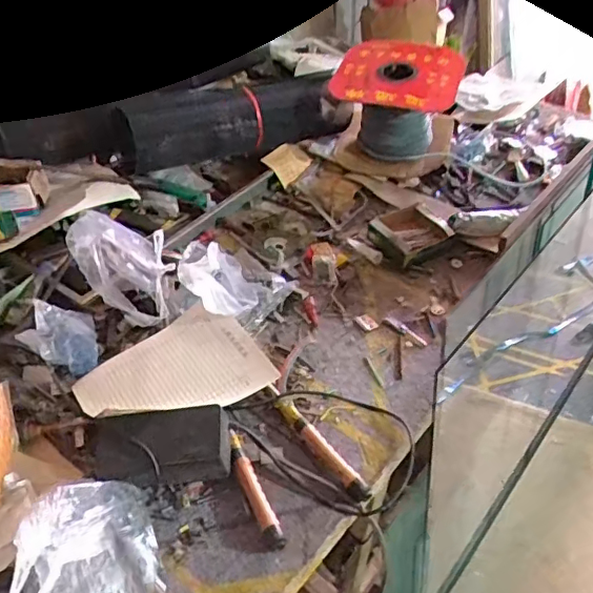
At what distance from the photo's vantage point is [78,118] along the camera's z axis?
120.4 centimetres

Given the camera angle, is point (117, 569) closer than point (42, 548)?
No

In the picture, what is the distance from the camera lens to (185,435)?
2.480 ft

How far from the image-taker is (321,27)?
187.4cm

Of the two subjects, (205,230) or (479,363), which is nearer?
(205,230)

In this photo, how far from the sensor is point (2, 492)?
0.719 m

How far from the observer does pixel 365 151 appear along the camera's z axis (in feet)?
4.464

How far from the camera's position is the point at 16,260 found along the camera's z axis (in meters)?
1.009

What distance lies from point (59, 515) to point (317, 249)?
2.128 ft

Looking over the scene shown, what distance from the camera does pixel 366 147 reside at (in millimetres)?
1362

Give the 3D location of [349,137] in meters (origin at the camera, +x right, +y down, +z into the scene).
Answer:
(0.124, -0.373, 1.373)

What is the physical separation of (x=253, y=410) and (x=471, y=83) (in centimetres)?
115.2

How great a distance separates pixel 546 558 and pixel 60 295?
128.7cm

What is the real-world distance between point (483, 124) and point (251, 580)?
1177 mm

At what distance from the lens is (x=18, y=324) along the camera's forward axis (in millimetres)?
944

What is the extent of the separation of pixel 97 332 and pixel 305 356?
344 millimetres

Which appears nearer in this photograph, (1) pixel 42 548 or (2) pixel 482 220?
(1) pixel 42 548

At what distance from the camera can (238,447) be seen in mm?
804

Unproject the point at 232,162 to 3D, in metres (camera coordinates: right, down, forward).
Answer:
(-0.145, -0.306, 1.338)

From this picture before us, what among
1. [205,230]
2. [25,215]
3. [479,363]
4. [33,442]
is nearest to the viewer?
[33,442]

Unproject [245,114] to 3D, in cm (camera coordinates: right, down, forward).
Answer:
(-11.7, -41.7, 134.1)

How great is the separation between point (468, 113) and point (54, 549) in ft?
4.328

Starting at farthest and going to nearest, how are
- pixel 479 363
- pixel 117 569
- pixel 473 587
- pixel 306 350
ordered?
pixel 479 363 → pixel 473 587 → pixel 306 350 → pixel 117 569
